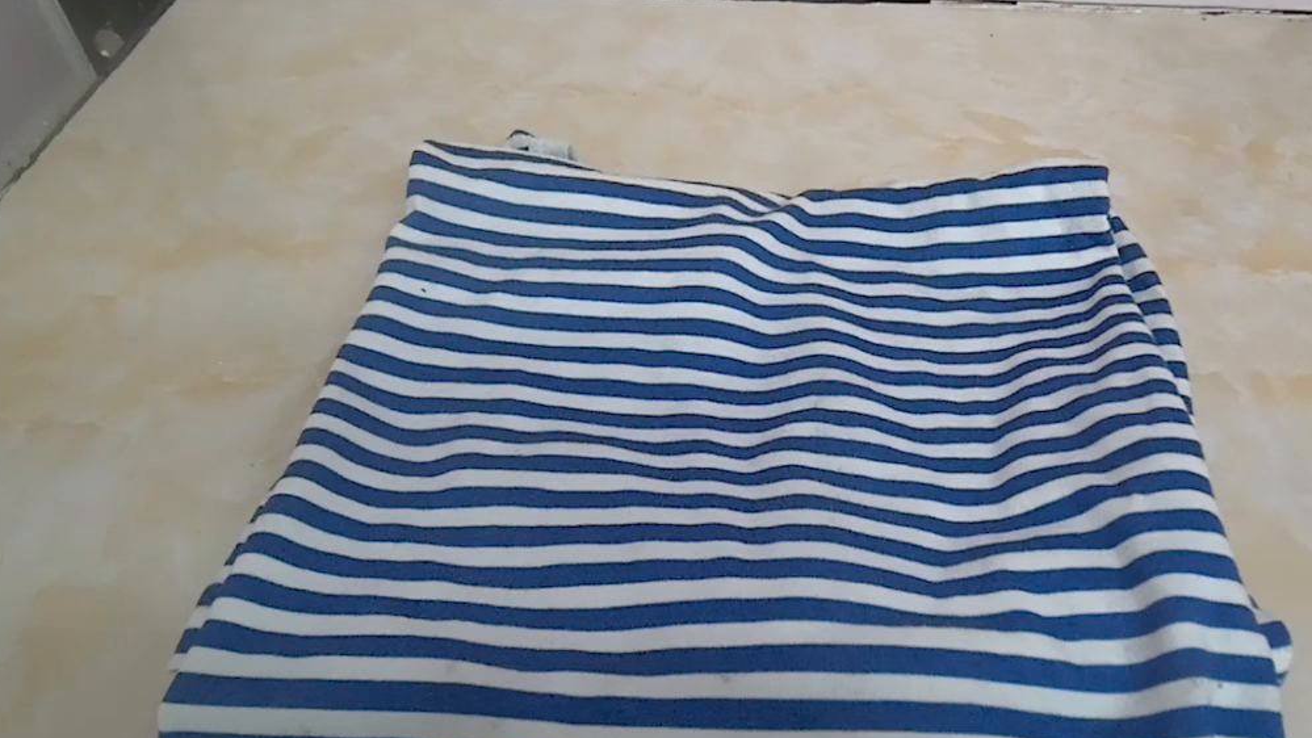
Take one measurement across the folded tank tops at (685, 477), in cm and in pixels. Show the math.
Physical span ≈ 21.2 cm
Endpoints: (295, 445), (1222, 523)
Apparent span = √((1222 - 295)² + (523 - 445)²) = 930 px
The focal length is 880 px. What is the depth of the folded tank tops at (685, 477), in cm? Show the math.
Depth = focal length × physical span / apparent span = 880 × 21.2 / 930 = 20.1 cm
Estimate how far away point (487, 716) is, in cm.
17.2
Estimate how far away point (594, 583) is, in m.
0.191
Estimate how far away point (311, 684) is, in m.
0.174
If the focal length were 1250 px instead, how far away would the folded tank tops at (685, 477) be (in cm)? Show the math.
Depth = focal length × physical span / apparent span = 1250 × 21.2 / 930 = 28.5 cm
